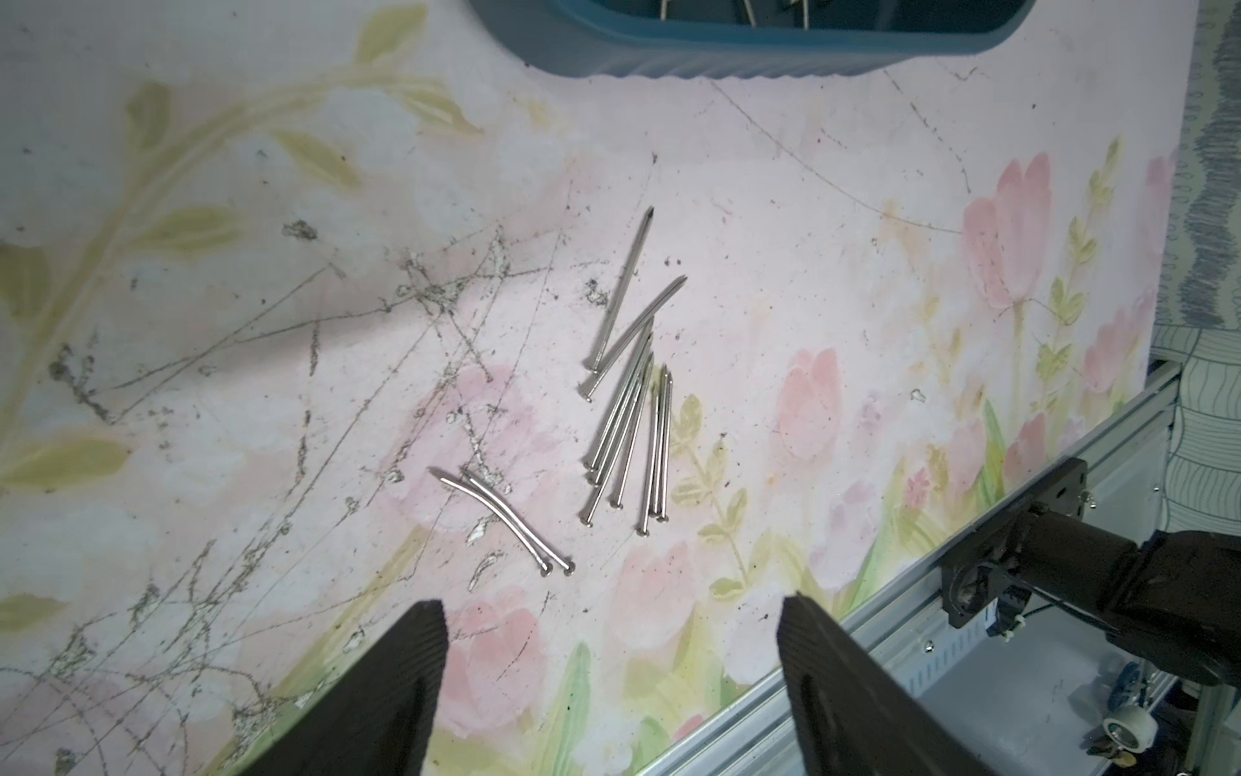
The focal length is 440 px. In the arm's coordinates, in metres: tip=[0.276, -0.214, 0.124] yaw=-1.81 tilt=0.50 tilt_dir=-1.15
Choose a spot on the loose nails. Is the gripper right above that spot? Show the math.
Loose nails: pixel (624, 416)
Where the gripper would land: (514, 457)
Error right in the picture ≈ 0.054 m
Error up in the picture ≈ 0.012 m
Picture right, in the arm's axes = (cos(yaw), sin(yaw)) = (cos(-1.81), sin(-1.81)) = (-0.237, -0.972)
Picture up, in the arm's axes = (-sin(yaw), cos(yaw)) = (0.972, -0.237)
Move = error right · picture right + error up · picture up = 0.054 · (-0.237, -0.972) + 0.012 · (0.972, -0.237) = (-0.001, -0.055) m
Target = tip + move = (0.276, -0.214) + (-0.001, -0.055) = (0.275, -0.269) m
Length of the move = √((-0.001)² + (-0.055)²) = 0.055 m
Lined up (within 0.02 m)? 0.055 ≥ 0.02, so no
